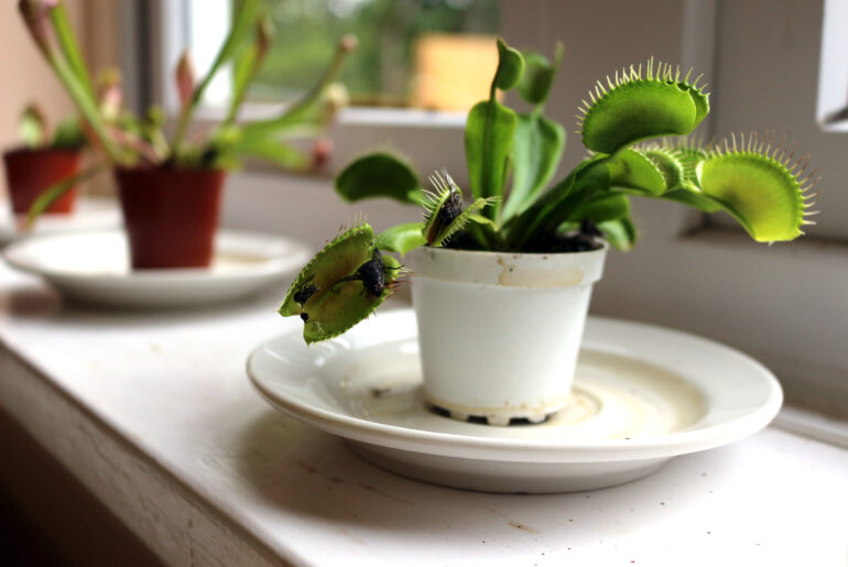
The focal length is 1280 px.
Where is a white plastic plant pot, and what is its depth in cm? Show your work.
Location: (501, 328)
Endpoints: (424, 388), (605, 251)
Size in pixels = sqrt((605 - 424)^2 + (388 - 251)^2) = 227 px
True size ≈ 6.9 cm
Depth = focal length * true size / size in pixels = 1280 * 6.9 / 227 = 38.9 cm
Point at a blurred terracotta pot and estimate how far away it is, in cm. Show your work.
Location: (170, 215)
Endpoints: (155, 167), (186, 266)
Size in pixels = sqrt((186 - 155)^2 + (266 - 167)^2) = 104 px
True size ≈ 4.9 cm
Depth = focal length * true size / size in pixels = 1280 * 4.9 / 104 = 60.3 cm
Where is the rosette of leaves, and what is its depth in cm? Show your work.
Location: (602, 181)
Endpoints: (338, 181), (805, 159)
Size in pixels = sqrt((805 - 338)^2 + (181 - 159)^2) = 468 px
True size ≈ 13.8 cm
Depth = focal length * true size / size in pixels = 1280 * 13.8 / 468 = 37.7 cm
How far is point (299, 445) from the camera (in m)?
0.400
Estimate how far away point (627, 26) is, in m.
0.503
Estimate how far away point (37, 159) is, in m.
0.745
